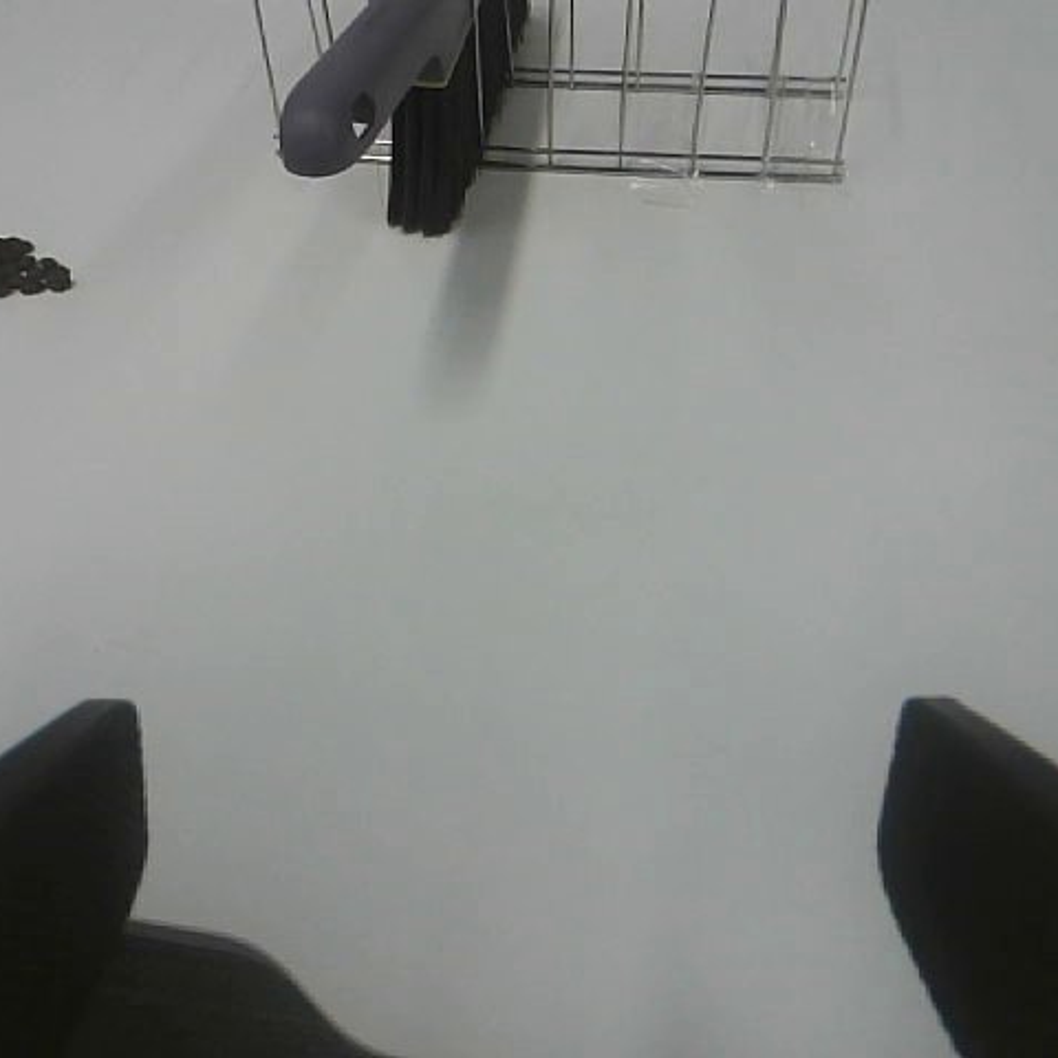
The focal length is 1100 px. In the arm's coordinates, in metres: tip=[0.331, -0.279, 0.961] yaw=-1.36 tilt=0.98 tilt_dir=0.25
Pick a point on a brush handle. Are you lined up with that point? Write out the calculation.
Brush handle: at (404, 42)
Spot straight below the gripper: below the picture
Error right in the picture ≈ -0.045 m
Error up in the picture ≈ 0.352 m
Picture right, in the arm's axes = (cos(yaw), sin(yaw)) = (cos(-1.36), sin(-1.36)) = (0.209, -0.978)
Picture up, in the arm's axes = (-sin(yaw), cos(yaw)) = (0.978, 0.209)
Move = error right * picture right + error up * picture up = -0.045 * (0.209, -0.978) + 0.352 * (0.978, 0.209) = (0.335, 0.118) m
New position = tip + move = (0.331, -0.279) + (0.335, 0.118) = (0.666, -0.161) m
Distance to move = sqrt(0.335^2 + 0.118^2) = 0.355 m
Lined up (within 0.02 m)? 0.355 >= 0.02, so no
